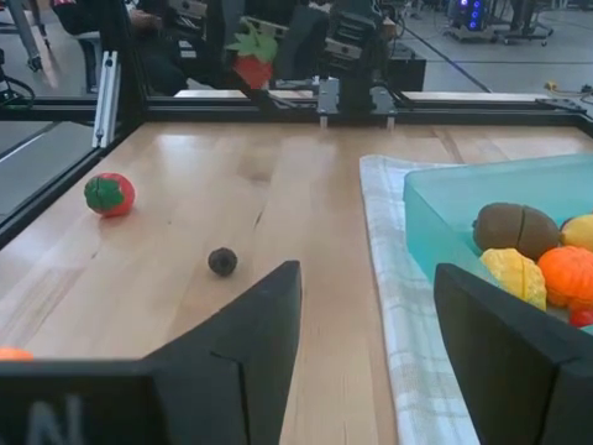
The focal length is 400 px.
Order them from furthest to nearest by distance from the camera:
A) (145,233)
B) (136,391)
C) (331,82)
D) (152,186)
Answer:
1. (331,82)
2. (152,186)
3. (145,233)
4. (136,391)

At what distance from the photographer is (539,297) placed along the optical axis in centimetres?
25.2

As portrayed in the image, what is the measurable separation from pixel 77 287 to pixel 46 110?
1.564 ft

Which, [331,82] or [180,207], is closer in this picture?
[180,207]

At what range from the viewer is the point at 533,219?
0.31 meters

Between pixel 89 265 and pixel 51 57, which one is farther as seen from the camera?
pixel 51 57

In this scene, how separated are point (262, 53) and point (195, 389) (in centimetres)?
30.4

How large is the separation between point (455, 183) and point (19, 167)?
2770 millimetres

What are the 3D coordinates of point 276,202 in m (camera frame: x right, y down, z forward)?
(-0.021, -0.023, 0.441)

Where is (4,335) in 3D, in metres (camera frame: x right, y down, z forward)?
(-0.205, 0.080, 0.296)

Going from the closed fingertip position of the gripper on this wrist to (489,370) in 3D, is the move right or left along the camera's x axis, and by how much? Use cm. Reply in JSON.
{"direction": "right", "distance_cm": 1.8}

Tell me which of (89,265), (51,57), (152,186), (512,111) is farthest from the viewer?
(51,57)

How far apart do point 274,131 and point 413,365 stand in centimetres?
45.5

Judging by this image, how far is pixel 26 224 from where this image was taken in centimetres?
42.6

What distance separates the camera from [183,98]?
0.70 meters

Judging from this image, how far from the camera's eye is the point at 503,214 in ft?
1.03

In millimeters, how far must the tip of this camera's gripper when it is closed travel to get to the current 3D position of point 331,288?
217

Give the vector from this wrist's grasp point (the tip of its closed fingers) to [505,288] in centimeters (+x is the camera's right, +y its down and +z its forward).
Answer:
(12.1, 2.7, 14.8)

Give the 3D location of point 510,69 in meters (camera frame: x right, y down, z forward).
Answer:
(2.113, -1.504, 3.723)

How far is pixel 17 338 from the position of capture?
0.29 metres

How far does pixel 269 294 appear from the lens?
8.3 cm

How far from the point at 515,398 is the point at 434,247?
0.24 meters

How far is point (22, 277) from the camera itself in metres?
0.35

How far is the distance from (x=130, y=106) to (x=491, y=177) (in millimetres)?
547

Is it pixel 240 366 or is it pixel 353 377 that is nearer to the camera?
pixel 240 366

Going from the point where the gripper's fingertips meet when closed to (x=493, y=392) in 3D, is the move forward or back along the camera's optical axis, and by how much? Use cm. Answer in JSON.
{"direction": "back", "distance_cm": 3.5}

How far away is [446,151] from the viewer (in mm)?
544
